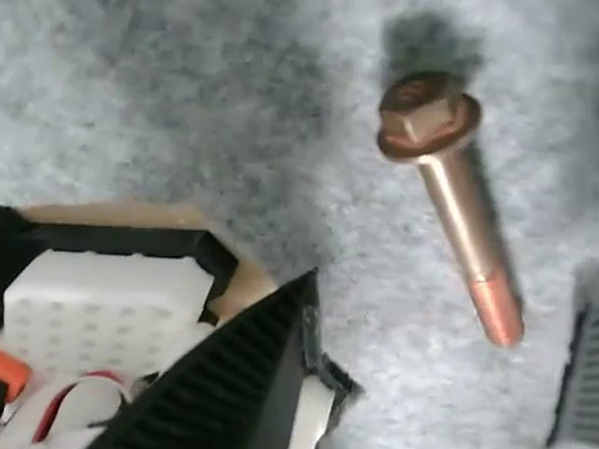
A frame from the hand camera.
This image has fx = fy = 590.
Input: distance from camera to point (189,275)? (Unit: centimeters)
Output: approx. 16.1 cm
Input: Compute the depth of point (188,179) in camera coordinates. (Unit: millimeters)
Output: approx. 150 mm
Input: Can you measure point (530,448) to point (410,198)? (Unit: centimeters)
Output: approx. 9.7 cm
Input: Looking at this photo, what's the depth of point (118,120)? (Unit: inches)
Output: approx. 5.7 in
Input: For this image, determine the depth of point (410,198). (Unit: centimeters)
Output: approx. 13.5 cm
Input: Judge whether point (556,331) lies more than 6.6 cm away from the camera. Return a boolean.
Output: true
